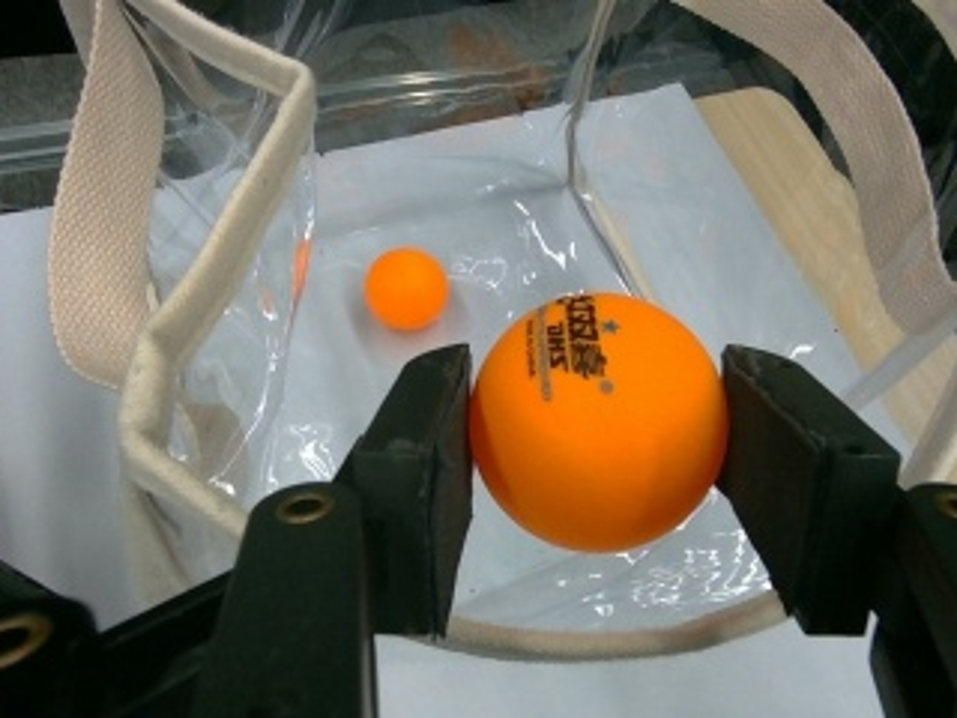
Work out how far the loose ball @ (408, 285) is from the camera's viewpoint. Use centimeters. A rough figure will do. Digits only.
31

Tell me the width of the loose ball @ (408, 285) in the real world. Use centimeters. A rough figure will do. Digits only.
4

